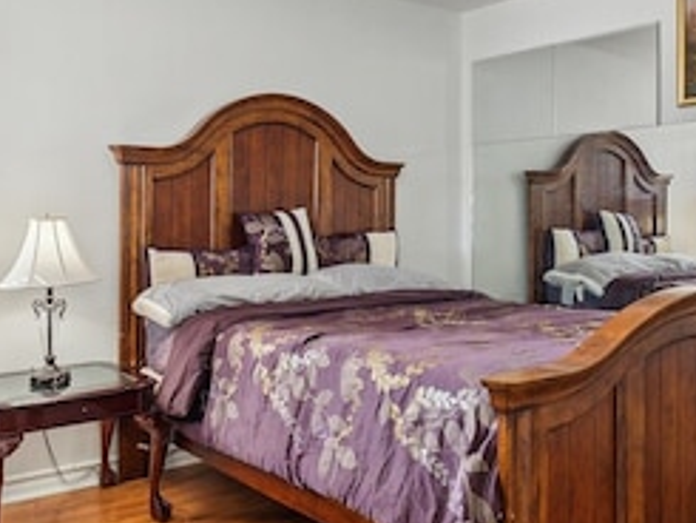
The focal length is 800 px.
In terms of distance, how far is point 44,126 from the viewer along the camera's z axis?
359cm

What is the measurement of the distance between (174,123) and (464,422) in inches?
97.8

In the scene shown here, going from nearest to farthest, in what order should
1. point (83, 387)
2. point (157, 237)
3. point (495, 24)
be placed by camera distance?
point (83, 387)
point (157, 237)
point (495, 24)

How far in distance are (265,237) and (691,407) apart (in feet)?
7.46

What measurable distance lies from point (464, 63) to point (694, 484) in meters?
3.39

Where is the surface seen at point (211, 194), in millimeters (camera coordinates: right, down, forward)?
(-687, -345, 4048)

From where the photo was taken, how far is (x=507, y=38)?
4.84m

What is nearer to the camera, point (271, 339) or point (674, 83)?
point (271, 339)

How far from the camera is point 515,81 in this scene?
4830 millimetres

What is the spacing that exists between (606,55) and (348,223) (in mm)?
1685

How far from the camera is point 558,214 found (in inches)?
177

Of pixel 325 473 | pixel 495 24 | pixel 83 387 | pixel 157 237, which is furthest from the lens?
pixel 495 24

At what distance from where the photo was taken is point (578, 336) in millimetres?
2802

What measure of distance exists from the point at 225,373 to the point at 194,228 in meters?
1.09

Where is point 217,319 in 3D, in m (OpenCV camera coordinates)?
(-0.53, 0.23, 3.30)

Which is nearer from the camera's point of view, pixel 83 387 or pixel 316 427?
pixel 316 427

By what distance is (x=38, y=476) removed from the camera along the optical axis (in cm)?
365

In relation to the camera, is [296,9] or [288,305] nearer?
[288,305]

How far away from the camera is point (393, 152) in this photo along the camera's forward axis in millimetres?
4861

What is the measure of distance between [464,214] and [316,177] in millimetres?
1161

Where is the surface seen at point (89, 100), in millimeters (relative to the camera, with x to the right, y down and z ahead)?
(-1202, -755, 3717)

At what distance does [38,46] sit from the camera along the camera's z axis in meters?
3.57

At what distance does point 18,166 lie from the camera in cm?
353
